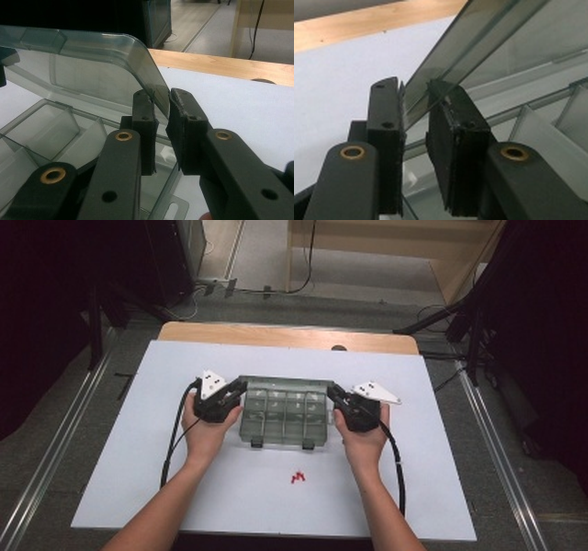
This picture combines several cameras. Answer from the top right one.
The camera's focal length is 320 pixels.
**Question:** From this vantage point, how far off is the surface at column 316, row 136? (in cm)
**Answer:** 21.1

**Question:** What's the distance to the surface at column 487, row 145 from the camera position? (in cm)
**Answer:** 8.3

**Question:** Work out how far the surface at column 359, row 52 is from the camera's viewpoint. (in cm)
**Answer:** 29.5

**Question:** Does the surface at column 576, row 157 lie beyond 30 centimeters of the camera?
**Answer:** no

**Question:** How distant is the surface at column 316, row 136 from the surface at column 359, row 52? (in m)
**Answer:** 0.113

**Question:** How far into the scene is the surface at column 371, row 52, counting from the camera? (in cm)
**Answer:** 29.8

